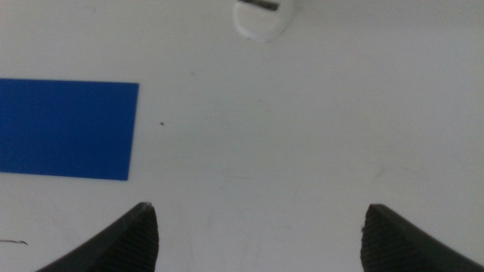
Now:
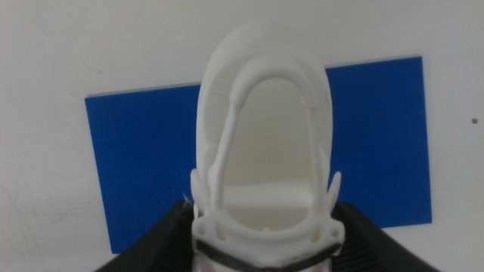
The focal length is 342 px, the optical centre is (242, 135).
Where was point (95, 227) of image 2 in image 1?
out of view
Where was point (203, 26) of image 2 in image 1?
[37, 44]
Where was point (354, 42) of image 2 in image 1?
[112, 66]
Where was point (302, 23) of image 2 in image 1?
[89, 52]
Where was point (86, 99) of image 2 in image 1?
out of view
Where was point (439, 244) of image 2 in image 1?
[135, 187]
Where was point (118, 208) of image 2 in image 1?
out of view
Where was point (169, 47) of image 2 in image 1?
[18, 51]
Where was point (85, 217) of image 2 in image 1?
out of view
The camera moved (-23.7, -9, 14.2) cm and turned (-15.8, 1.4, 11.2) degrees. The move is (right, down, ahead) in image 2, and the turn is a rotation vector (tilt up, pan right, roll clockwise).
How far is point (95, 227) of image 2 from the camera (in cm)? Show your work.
Same point in image 1: out of view, so can't triangulate
Depth by eye ≈ 21.4 cm
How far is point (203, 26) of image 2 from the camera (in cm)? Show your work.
Same point in image 1: (37, 44)
Lens distortion: small
With the camera's turn undone = (37, 44) rotated by (15.8, -1.4, -11.2) degrees = (-22, -19)
Parallax in x = -22 − 203 = -225 px
Pixels from centre = -22 − 242 = -264 px
Depth = (focal length × move right − pixels from centre × move ahead) / parallax = (342 × (-23.7) − (-264) × 14.2) / (-225) = (-8105.4 − (-3748.8)) / (-225) = -4356.6 / (-225) = 19.4 cm
